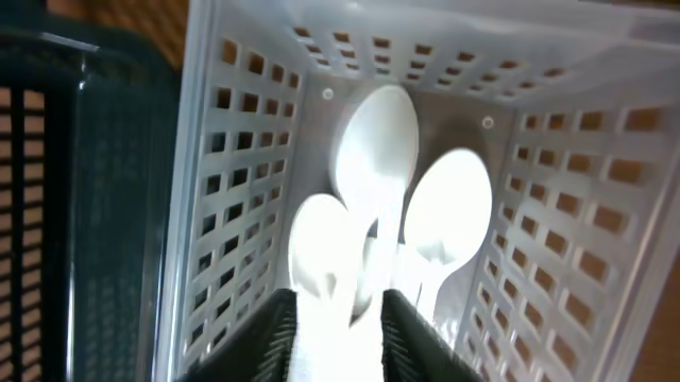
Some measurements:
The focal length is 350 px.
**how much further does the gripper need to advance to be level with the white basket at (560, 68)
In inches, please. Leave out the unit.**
1.4

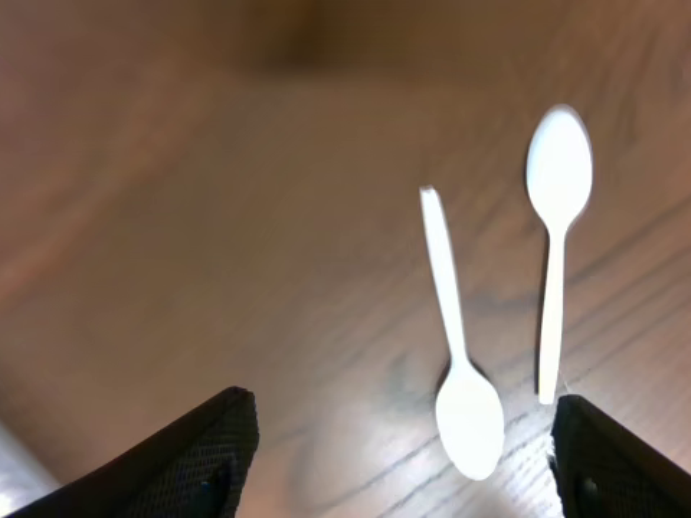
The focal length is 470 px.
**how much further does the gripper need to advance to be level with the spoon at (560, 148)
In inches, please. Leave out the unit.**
7.5

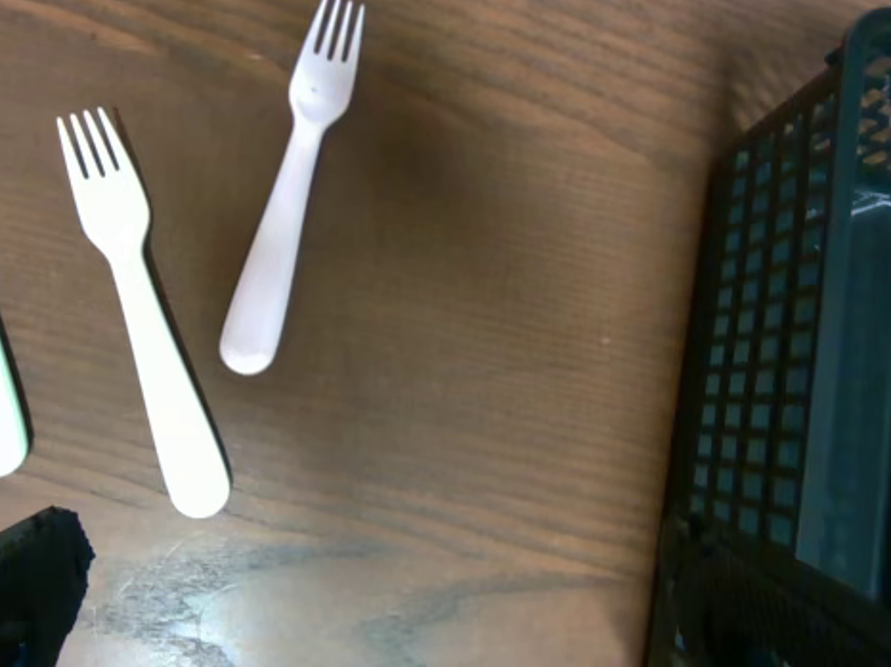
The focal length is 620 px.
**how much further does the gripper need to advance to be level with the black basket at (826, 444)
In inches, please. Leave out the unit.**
3.2

